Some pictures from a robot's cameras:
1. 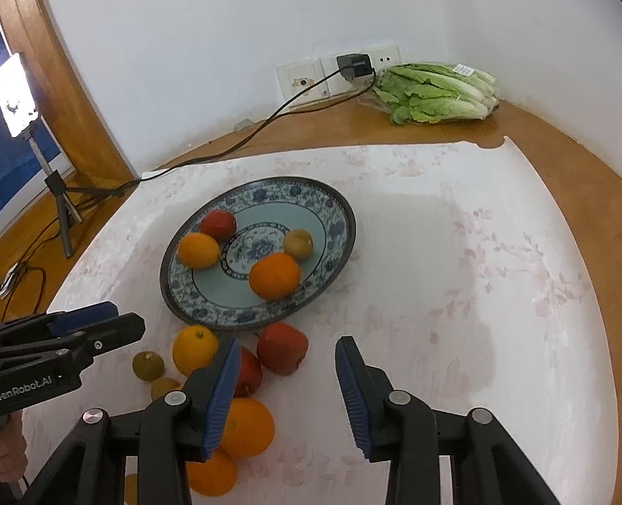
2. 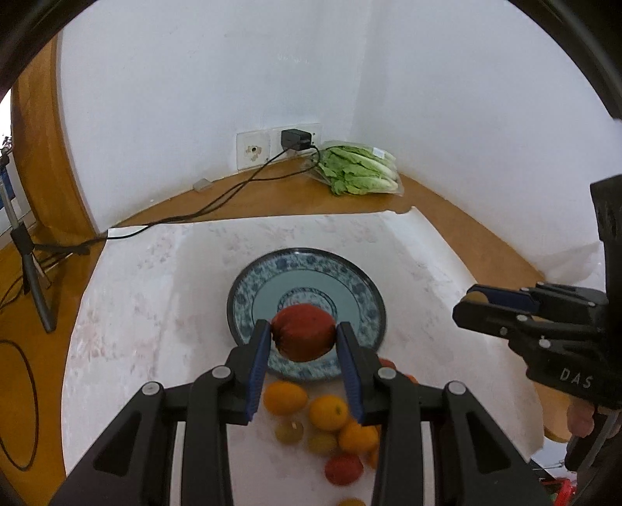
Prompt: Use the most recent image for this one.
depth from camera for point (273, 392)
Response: 17.8 centimetres.

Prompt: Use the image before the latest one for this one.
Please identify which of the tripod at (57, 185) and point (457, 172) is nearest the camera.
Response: Point (457, 172).

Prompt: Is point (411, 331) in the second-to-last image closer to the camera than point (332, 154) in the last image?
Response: Yes.

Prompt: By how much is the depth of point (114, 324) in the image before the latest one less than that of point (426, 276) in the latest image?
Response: 18.7 centimetres.

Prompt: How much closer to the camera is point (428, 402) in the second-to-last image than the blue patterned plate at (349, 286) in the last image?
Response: 15.6 centimetres.

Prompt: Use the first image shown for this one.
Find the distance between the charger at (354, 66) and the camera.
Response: 42.0 centimetres.

